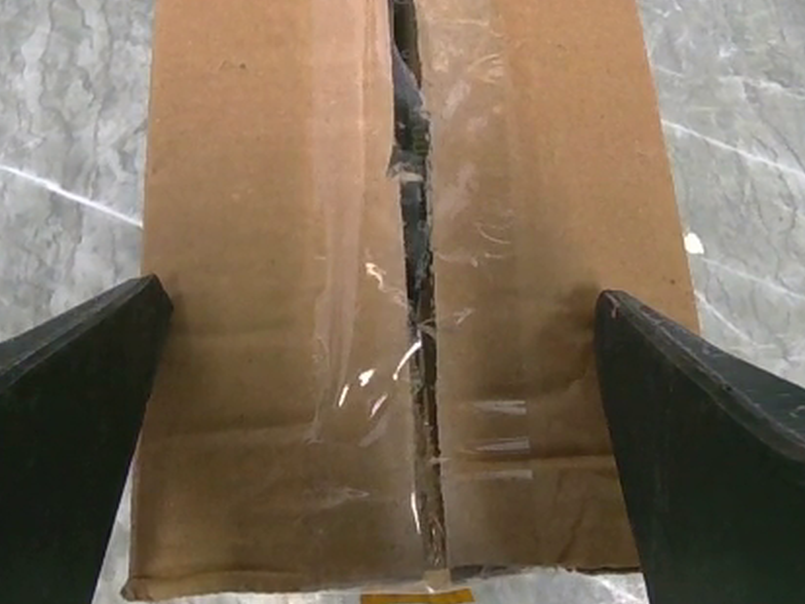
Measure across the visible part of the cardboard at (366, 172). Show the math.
Physical size ~ 11.2 cm
Edge pixels: (149, 162), (671, 187)
Size in pixels = sqrt((671 - 149)**2 + (187 - 162)**2) = 523 px
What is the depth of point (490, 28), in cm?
17.2
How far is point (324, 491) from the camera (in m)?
0.141
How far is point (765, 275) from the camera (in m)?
0.299
